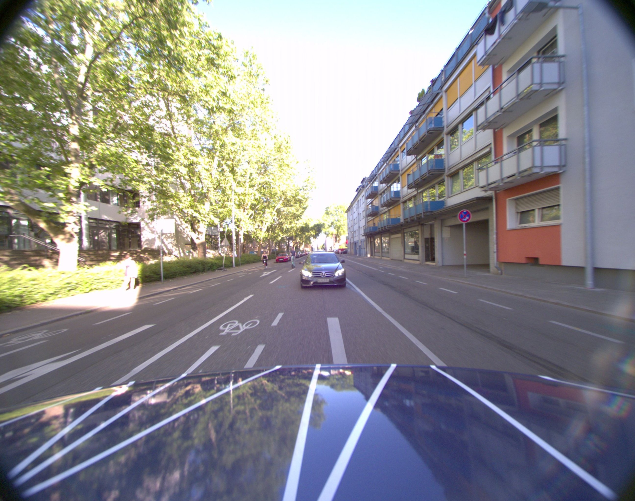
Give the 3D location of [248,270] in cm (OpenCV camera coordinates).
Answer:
(-676, 173, 2156)

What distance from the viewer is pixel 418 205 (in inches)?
732

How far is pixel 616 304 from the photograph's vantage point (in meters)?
5.62

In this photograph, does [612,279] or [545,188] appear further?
[545,188]

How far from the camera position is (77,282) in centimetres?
842

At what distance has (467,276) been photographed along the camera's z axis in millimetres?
10687

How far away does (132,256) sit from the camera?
1999cm

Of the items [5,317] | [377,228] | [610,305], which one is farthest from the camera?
[377,228]

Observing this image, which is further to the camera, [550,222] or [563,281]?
[550,222]

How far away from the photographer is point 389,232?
87.7ft

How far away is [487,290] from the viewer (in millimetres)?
8148

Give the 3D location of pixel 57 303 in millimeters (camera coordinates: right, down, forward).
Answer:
(-8893, 1735, 7582)

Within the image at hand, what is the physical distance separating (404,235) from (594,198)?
15.7 meters

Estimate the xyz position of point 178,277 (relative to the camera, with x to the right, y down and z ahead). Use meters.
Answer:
(-8.94, 1.56, 14.23)

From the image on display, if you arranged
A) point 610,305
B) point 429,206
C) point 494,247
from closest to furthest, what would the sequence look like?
point 610,305 < point 494,247 < point 429,206

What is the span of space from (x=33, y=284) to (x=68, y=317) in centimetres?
263

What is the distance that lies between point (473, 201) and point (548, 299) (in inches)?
225

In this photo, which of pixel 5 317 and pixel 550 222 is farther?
pixel 550 222

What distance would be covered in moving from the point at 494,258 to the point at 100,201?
33.3 meters

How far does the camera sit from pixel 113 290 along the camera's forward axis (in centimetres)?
970

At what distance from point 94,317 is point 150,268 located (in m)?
6.49

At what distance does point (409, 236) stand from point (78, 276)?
23.1 meters

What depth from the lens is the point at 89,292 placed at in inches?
342
